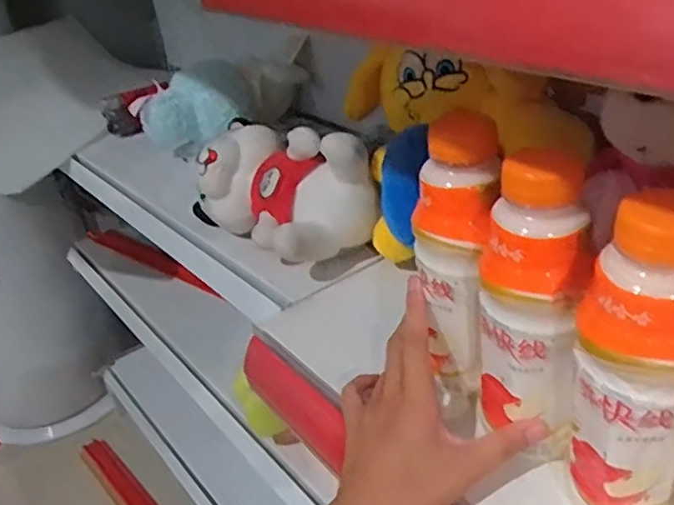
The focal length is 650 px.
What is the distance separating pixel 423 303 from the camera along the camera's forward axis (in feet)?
1.423

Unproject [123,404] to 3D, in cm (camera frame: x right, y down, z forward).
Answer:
(-52.2, 37.3, 160.8)

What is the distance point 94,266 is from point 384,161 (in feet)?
2.911

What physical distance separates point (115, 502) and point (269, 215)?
1.228 metres

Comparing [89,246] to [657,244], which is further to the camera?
[89,246]

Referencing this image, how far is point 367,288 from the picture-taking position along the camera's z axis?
647mm

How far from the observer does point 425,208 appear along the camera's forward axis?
1.357ft

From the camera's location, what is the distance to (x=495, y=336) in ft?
1.246

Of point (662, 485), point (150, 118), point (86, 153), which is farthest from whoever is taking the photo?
point (86, 153)

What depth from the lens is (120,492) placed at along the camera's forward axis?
158.4 centimetres

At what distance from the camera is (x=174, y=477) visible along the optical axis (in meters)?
1.693

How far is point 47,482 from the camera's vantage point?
1577mm

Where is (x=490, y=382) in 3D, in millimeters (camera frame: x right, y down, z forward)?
(96, 81, 407)

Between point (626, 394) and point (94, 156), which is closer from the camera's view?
point (626, 394)

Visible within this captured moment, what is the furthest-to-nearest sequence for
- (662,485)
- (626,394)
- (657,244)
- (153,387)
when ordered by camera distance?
(153,387), (662,485), (626,394), (657,244)

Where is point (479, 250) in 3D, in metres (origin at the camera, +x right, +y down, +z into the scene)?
(0.085, -0.001, 0.389)

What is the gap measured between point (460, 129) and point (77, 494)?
1542mm

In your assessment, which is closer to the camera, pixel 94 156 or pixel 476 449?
pixel 476 449

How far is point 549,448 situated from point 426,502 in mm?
90

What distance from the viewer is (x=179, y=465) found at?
168.6 cm

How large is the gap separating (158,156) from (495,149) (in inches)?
27.16

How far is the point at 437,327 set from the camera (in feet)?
1.472

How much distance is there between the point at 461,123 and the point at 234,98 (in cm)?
57.9
